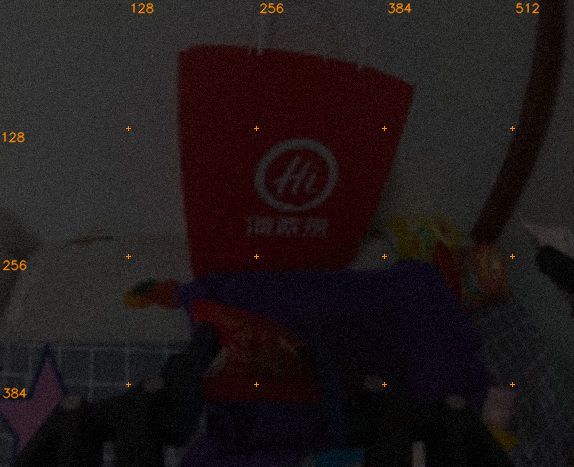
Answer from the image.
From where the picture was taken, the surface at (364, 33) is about 303 mm away.
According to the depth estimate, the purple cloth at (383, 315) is 346 mm from the camera.
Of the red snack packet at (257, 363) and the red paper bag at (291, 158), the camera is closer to the red snack packet.
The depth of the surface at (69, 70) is 226 mm.
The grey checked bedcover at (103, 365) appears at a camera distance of 225 mm.
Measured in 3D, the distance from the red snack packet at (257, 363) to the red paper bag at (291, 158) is 207 mm.
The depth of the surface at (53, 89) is 230 mm.
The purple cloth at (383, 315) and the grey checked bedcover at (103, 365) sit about 343 mm from each other.
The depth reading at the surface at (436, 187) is 514 mm.
